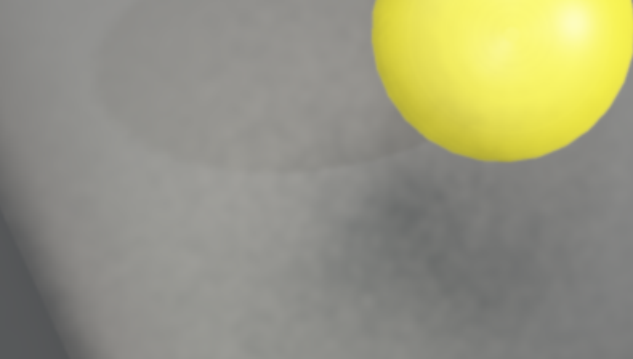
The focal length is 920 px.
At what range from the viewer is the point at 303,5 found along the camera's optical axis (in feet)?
0.752

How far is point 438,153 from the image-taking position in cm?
23.1

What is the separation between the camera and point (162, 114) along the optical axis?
23.9 centimetres

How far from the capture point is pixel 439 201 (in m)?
0.233

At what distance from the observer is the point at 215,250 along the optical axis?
243mm

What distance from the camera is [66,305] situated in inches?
9.89

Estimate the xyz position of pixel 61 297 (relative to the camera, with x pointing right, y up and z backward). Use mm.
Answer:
(-66, -30, -251)

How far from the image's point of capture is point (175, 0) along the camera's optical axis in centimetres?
23.3

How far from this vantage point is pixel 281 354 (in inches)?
9.69
